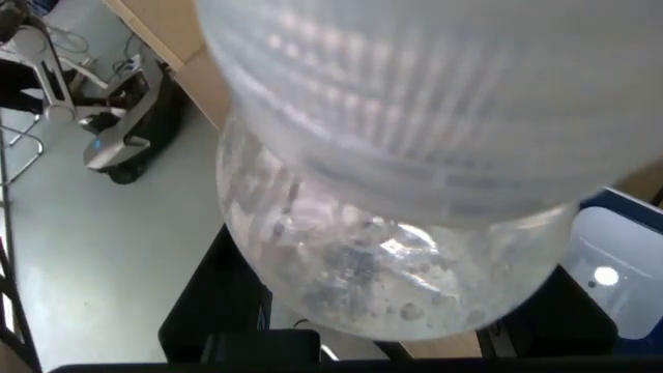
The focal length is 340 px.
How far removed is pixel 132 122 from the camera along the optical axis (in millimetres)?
1530

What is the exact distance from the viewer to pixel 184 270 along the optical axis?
1.346m

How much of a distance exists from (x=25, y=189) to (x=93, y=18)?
1430mm

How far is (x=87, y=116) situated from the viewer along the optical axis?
5.086 feet

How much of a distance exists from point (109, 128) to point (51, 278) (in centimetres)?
75.7

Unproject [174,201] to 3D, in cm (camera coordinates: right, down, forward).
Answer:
(-71.2, 7.3, 155.3)

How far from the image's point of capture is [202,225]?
143.1 cm

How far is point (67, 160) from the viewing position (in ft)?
6.790

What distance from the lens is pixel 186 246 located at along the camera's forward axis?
1406 mm

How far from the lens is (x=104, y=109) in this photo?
156.0cm

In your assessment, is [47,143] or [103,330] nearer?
[103,330]

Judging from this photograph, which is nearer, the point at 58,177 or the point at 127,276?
the point at 127,276

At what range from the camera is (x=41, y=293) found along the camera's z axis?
1559 mm

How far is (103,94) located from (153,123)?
34.2 cm

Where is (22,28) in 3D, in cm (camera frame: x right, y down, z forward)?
(-113.4, -57.9, 124.6)

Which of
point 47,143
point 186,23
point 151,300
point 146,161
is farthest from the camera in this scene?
point 47,143

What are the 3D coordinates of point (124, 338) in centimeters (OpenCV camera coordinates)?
(-78.0, 58.2, 128.1)

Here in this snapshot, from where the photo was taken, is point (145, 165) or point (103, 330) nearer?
point (103, 330)

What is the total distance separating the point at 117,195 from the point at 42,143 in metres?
1.094

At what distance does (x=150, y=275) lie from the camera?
1.392m

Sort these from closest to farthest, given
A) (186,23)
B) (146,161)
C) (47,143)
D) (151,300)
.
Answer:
(186,23) < (151,300) < (146,161) < (47,143)

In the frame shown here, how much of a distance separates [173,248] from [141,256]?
16.9 cm

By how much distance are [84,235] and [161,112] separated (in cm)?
72.9
